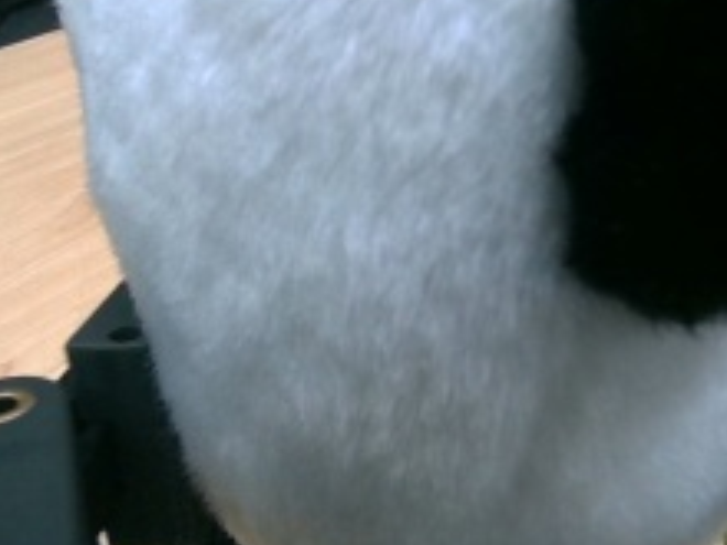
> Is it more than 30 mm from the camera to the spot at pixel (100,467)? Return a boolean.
True
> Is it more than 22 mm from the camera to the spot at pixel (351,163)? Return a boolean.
True
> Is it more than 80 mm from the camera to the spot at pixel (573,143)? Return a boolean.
False
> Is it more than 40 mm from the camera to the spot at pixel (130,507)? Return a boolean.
True
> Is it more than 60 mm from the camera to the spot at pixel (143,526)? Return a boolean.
True
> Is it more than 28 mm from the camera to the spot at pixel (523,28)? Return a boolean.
True
